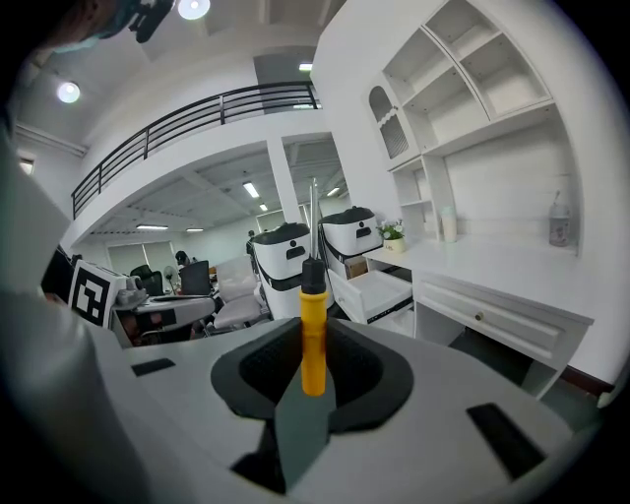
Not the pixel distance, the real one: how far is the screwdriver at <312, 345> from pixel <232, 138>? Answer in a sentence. That's roughly 245 cm.
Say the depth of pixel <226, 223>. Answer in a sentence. It's roughly 397 cm from the lens.
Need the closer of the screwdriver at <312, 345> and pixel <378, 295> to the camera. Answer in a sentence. The screwdriver at <312, 345> is closest.
